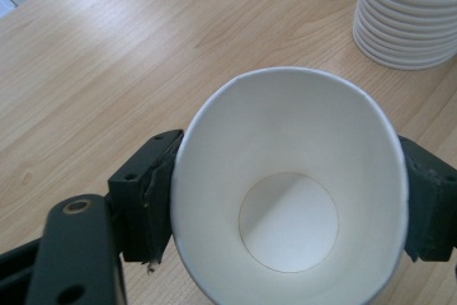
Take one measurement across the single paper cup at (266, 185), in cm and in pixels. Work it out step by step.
Actual span ≈ 6.8 cm
Opposite edges: (172, 185), (406, 185)
Apparent span = 406 - 172 = 234 px
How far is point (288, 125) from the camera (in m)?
0.111
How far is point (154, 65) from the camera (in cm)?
21.9
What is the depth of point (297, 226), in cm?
12.9
